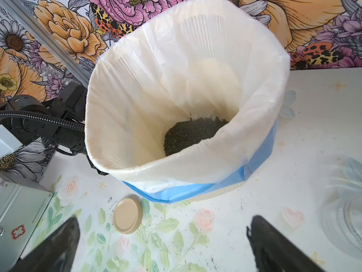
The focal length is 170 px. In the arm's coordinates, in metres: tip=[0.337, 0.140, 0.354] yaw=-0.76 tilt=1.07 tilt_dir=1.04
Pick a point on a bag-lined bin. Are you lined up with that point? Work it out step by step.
Bag-lined bin: at (125, 113)
Where the gripper would land if lowered straight down: (227, 237)
Error right in the picture ≈ -0.137 m
Error up in the picture ≈ 0.188 m
Picture right, in the arm's axes = (cos(yaw), sin(yaw)) = (cos(-0.76), sin(-0.76)) = (0.725, -0.689)
Picture up, in the arm's axes = (-sin(yaw), cos(yaw)) = (0.689, 0.725)
Move = error right × picture right + error up × picture up = -0.137 × (0.725, -0.689) + 0.188 × (0.689, 0.725) = (0.030, 0.231) m
Target = tip + move = (0.337, 0.140) + (0.030, 0.231) = (0.367, 0.371) m
Distance to move = √(0.030² + 0.231²) = 0.233 m
Lined up (within 0.02 m)? 0.233 ≥ 0.02, so no
